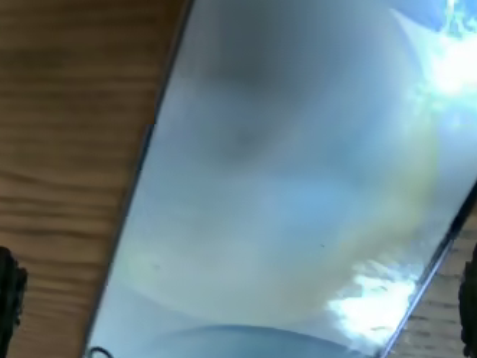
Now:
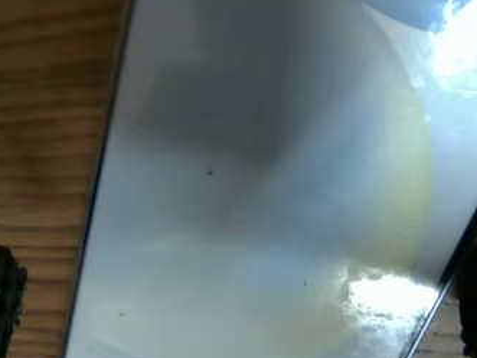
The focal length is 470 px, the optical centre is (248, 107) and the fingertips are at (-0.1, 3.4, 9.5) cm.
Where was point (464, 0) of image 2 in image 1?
[473, 10]
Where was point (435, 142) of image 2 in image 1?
[441, 128]
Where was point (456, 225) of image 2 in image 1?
[452, 205]
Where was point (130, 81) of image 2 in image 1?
[184, 60]
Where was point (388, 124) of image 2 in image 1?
[402, 108]
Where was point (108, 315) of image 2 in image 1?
[144, 266]
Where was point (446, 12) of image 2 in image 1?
[456, 18]
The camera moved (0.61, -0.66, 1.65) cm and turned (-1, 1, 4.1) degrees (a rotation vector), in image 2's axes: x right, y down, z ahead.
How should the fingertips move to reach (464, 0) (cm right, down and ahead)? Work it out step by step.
In image 1: (473, 10)
Lens distortion: small, but the point shifts too little to triangulate reliably
Depth ≈ 7.9 cm
Right of the camera = (x - centre x) × depth / focal length = (464 - 248) × 7.9 / 470 = 3.6 cm
Down from the camera = (y - centre y) × depth / focal length = (0 - 107) × 7.9 / 470 = -1.8 cm
From the fingertips = (right, down, depth) - fingertips = (3.6, -1.8, 7.9) - (-0.1, 3.4, 9.5) = (3.7, -5.2, -1.6) cm
Between the fingers? no
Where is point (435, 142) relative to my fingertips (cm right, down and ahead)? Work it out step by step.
In image 1: (441, 128)
Lens distortion: small
Without the rotation = (441, 128) rotated by (1, -1, -4.1) degrees = (432, 106)
Disparity in y = 106 - 142 = -36 px
Pixels from centre = 106 - 107 = -1 px
Depth = (focal length × move down - pixels from centre × move ahead) / disparity = (470 × (-0.66) - (-1) × 1.65) / (-36) = (-310.2 - (-1.65)) / (-36) = -308.55 / (-36) = 8.6 cm
Right of the camera = (x - centre x) × depth / focal length = (435 - 248) × 8.6 / 470 = 3.4 cm
Down from the camera = (y - centre y) × depth / focal length = (142 - 107) × 8.6 / 470 = 0.6 cm
From the fingertips = (right, down, depth) - fingertips = (3.4, 0.6, 8.6) - (-0.1, 3.4, 9.5) = (3.5, -2.8, -0.9) cm
Between the fingers? no
